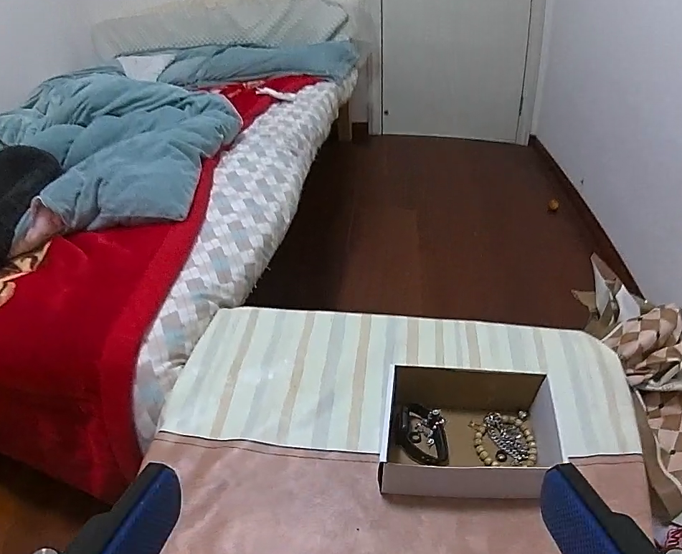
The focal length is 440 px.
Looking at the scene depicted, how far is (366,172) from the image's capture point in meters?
2.058

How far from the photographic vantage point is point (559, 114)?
191.1 centimetres

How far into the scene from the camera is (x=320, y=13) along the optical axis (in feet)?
6.329

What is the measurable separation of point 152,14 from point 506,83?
1992 millimetres

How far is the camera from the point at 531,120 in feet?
7.460

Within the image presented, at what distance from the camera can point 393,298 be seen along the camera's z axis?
4.364 feet

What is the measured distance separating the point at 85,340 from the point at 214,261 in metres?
0.259

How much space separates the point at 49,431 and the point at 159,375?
0.260 metres

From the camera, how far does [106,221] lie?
77.4 cm

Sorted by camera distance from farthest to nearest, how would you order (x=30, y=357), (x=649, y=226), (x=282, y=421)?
1. (x=649, y=226)
2. (x=30, y=357)
3. (x=282, y=421)

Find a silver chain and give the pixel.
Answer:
(506, 434)

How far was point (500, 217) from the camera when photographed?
1706 mm

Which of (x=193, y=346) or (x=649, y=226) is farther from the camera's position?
(x=649, y=226)

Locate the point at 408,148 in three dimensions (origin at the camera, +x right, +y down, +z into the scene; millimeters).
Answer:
(355, -699, 2291)

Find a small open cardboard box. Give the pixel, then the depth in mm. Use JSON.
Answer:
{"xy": [468, 481], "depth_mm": 372}

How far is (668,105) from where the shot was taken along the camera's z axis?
986 mm

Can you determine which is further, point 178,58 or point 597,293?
point 178,58

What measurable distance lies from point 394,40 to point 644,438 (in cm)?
216.5

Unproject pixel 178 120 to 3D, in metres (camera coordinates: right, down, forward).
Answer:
(-0.410, -0.410, 1.022)
